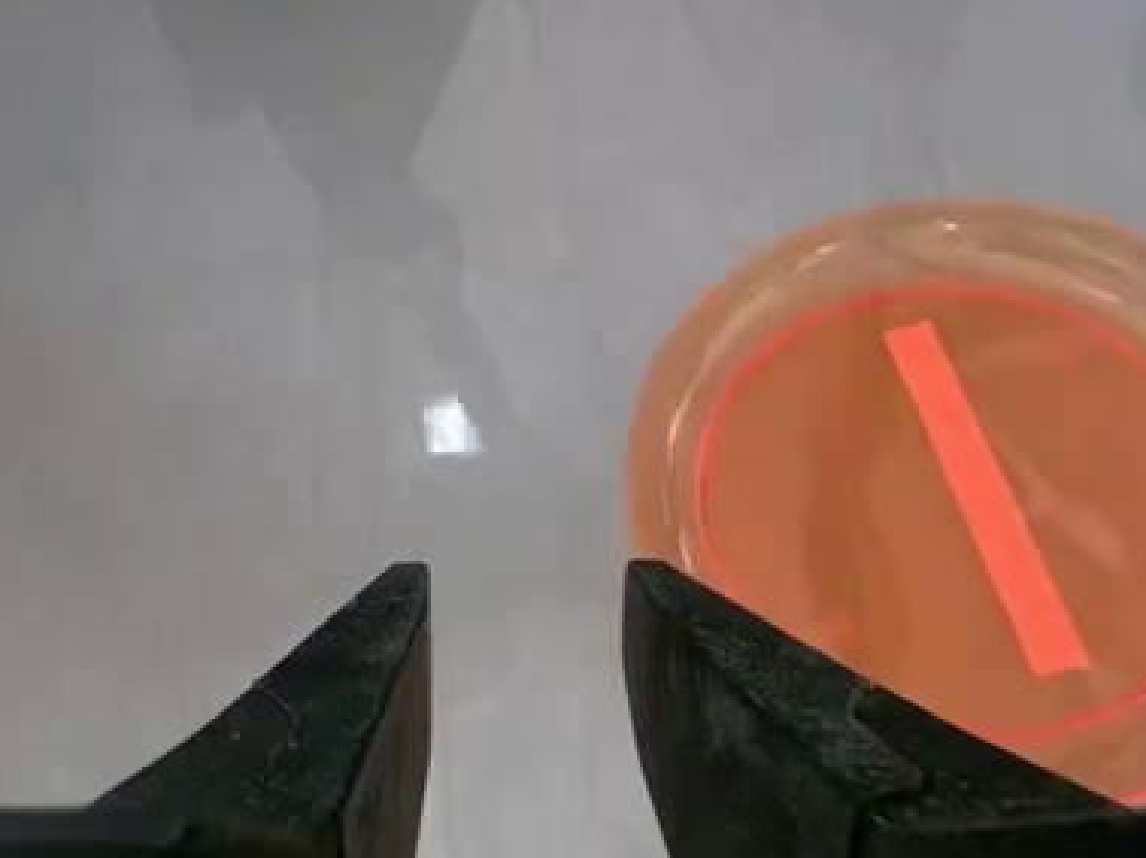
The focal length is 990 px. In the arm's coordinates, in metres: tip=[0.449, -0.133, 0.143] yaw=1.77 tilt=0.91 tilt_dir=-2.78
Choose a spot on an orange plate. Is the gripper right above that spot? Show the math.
Orange plate: pixel (995, 465)
Going straight down, the gripper lands at: (609, 838)
Error right in the image ≈ 0.101 m
Error up in the image ≈ 0.081 m
Image right, in the arm's axes = (cos(yaw), sin(yaw)) = (cos(1.77), sin(1.77)) = (-0.198, 0.980)
Image up, in the arm's axes = (-sin(yaw), cos(yaw)) = (-0.980, -0.198)
Move = error right * image right + error up * image up = 0.101 * (-0.198, 0.980) + 0.081 * (-0.980, -0.198) = (-0.099, 0.083) m
New position = tip + move = (0.449, -0.133) + (-0.099, 0.083) = (0.350, -0.050) m
Length of the move = sqrt((-0.099)^2 + 0.083^2) = 0.129 m
Lined up (within 0.02 m)? 0.129 >= 0.02, so no
